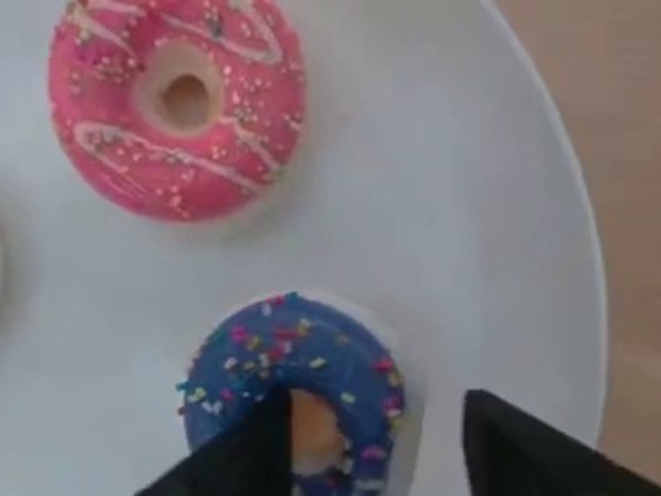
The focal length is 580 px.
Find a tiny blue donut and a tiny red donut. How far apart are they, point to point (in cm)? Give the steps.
Tiny blue donut: at (290, 342), depth ≈ 10.0 cm
Tiny red donut: at (178, 83), depth ≈ 10.6 cm
Difference in the image plane ≈ 5.1 cm
Depth difference = 10.6 - 10.0 = 0.6 cm
Straight-line distance = √(difference in the image plane² + depth difference²) = √(5.1² + 0.6²) = 5.1 cm
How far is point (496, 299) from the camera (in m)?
0.11
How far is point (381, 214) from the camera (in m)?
0.11
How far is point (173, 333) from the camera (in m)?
0.11
